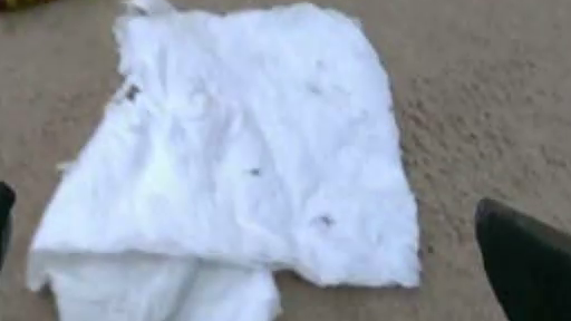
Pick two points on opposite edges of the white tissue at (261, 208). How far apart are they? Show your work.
Real size: about 13.4 cm
Edge pixels: (27, 276), (403, 167)
Size in the image = sqrt((403 - 27)^2 + (276 - 167)^2) = 391 px
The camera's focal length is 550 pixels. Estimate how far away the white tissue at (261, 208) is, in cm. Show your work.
Distance = focal length * real size / size in the image = 550 * 13.4 / 391 = 18.8 cm
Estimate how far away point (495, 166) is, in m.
0.21
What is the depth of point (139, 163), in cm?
18.9
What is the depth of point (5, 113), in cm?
20.7
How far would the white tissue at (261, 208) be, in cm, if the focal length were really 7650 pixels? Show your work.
Distance = focal length * real size / size in the image = 7650 * 13.4 / 391 = 262.2 cm
